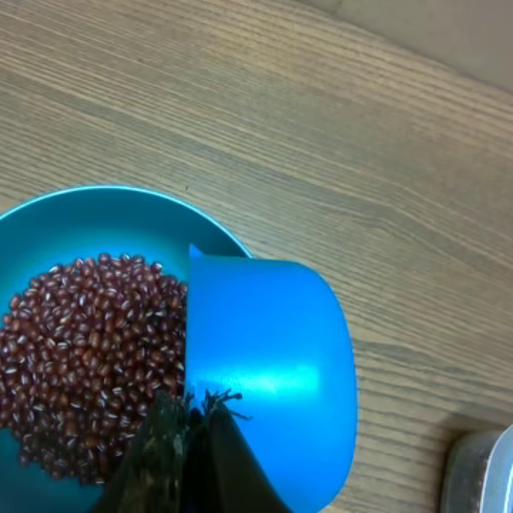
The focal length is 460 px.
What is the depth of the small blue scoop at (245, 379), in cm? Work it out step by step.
Physical size ≈ 4.2 cm
Endpoints: (186, 377), (356, 383)
Apparent size = √((356 - 186)² + (383 - 377)²) = 170 px
Distance = focal length · physical size / apparent size = 460 · 4.2 / 170 = 11.4 cm
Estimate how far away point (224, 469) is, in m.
0.06
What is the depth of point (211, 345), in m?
0.11
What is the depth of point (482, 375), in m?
0.34
